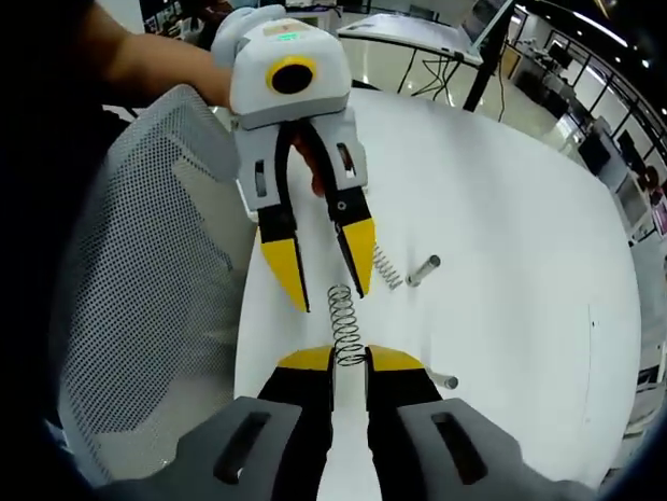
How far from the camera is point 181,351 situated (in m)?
0.185

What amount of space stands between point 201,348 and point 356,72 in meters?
2.517

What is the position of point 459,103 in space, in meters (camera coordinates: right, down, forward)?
(1.217, -1.429, 1.627)

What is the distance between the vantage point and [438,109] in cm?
37.7

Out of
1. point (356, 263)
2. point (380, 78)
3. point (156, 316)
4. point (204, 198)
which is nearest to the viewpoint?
point (356, 263)

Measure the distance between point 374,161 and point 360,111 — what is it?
135 mm

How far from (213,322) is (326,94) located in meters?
0.272

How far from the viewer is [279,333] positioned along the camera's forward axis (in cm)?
20.8

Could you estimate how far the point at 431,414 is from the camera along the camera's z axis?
0.048 meters

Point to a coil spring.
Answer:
[342,317]

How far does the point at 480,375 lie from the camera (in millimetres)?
184

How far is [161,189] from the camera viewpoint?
167 mm

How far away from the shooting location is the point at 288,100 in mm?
108

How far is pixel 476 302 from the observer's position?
0.719 ft

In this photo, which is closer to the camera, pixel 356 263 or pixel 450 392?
pixel 356 263

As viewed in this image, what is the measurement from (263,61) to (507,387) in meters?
0.362

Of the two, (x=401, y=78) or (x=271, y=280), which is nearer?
(x=271, y=280)

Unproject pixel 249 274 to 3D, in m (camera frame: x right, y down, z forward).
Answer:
(-0.092, 0.026, 0.235)
